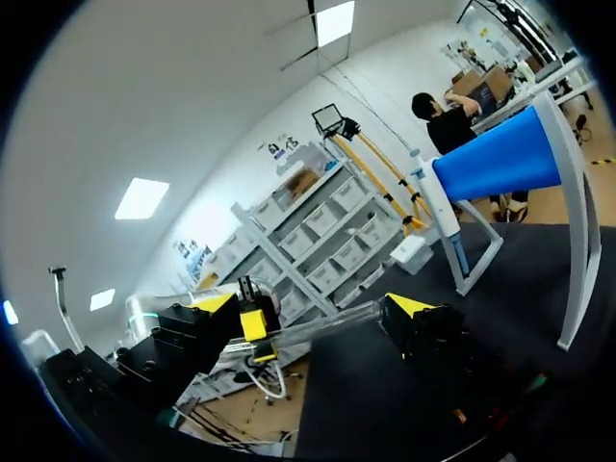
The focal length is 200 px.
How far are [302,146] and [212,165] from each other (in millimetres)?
1257

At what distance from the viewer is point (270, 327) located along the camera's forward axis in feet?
0.843

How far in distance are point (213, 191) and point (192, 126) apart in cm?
106.7

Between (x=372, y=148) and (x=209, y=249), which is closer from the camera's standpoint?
(x=372, y=148)

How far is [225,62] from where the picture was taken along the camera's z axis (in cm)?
124.3

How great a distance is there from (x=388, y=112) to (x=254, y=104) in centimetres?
175.5

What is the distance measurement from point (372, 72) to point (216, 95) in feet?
7.373

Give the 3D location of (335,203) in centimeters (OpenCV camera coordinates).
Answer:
(24.3, -22.2, 210.4)

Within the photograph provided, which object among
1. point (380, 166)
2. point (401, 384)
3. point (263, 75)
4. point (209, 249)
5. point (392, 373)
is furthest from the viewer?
point (209, 249)

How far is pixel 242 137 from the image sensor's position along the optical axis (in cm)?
248.4

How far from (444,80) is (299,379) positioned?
4.706 m

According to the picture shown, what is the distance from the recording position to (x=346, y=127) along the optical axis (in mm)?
1965

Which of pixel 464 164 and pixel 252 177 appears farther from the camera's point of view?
pixel 252 177

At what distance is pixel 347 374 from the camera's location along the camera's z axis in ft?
1.288

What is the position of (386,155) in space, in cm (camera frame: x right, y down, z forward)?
(92.9, -86.9, 232.2)

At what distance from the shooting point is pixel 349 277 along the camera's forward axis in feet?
6.965

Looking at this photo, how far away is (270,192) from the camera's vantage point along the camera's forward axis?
198.3 cm

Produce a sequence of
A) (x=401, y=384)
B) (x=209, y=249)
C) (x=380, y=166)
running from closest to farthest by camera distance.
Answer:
1. (x=401, y=384)
2. (x=380, y=166)
3. (x=209, y=249)

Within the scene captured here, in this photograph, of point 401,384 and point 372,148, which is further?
point 372,148

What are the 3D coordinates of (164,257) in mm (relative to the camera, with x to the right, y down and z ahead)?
(-2427, 535, 2657)

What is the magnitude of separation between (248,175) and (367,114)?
1762mm

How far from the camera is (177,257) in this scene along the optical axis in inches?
103.37

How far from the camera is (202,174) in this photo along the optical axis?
2447 millimetres
